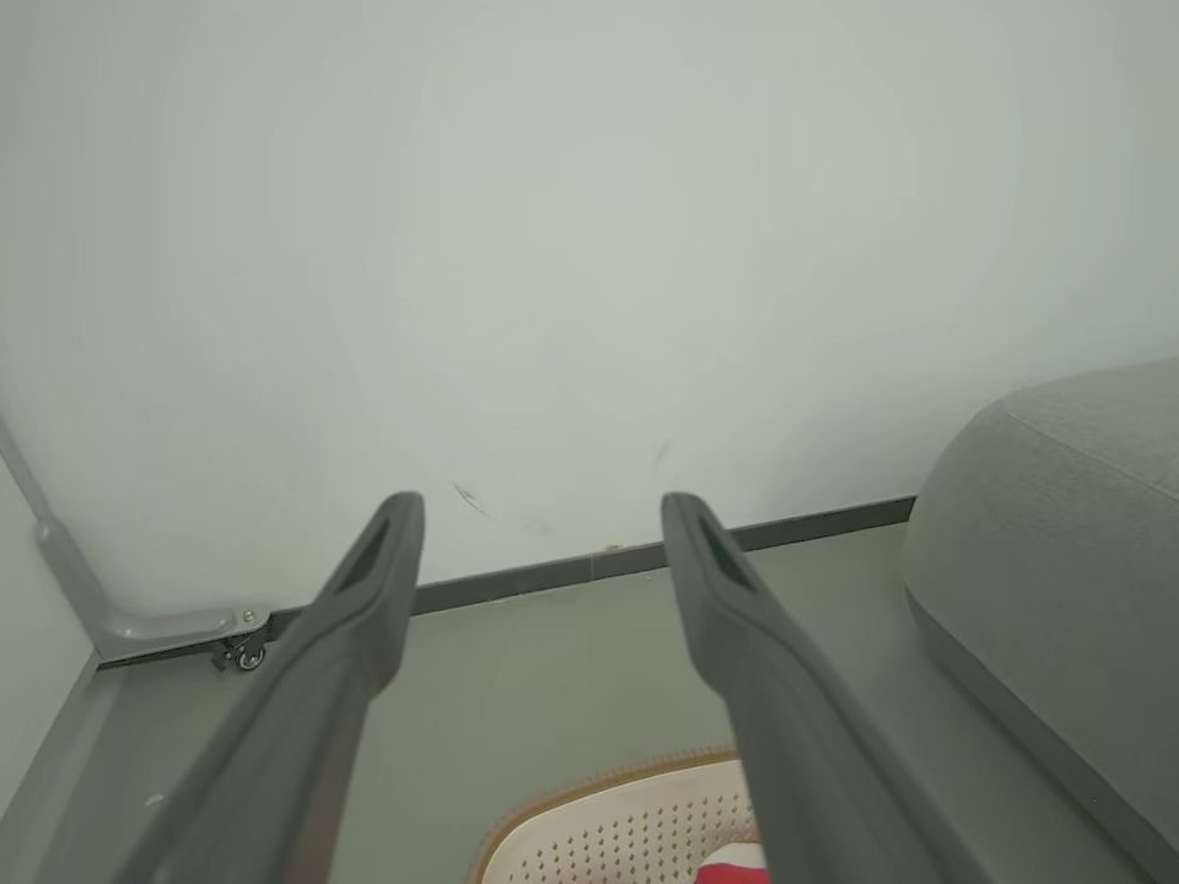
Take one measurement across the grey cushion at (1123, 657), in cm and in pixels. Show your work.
Real size ≈ 42.2 cm
Endpoints: (1123, 368), (1123, 842)
Size in the image = 842 − 368 = 474 px
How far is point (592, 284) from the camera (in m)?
0.716
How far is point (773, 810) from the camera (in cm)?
6.6
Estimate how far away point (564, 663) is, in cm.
78.0
